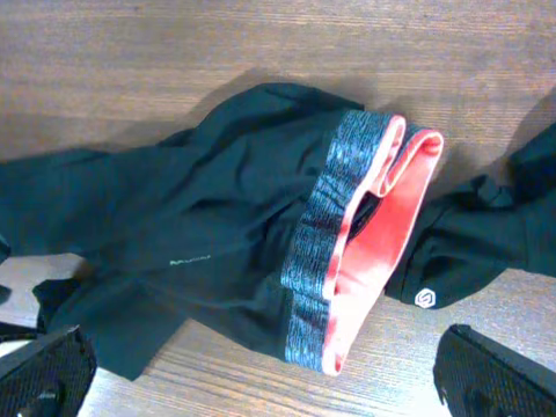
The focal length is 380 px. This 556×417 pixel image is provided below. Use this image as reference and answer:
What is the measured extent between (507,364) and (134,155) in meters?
0.364

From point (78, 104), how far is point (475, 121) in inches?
16.77

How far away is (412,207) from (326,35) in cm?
20.1

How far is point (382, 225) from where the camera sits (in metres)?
0.311

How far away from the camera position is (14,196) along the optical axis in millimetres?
406

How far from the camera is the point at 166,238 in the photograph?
34.7 cm

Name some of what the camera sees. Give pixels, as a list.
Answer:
- waistband (319, 261)

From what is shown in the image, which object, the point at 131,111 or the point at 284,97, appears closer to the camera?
the point at 284,97

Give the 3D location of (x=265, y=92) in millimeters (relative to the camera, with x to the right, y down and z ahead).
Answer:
(-12, -112, 360)

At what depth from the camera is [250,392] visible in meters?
0.367

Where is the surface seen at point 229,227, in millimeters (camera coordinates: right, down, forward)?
(-43, 17, 331)

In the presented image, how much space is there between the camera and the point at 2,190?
0.413 m

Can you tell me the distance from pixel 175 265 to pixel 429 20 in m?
0.339

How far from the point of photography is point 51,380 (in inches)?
3.06

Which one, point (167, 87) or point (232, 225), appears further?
point (167, 87)

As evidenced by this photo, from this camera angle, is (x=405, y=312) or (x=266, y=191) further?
(x=405, y=312)

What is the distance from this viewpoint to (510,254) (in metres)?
0.306

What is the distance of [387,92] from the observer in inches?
14.50
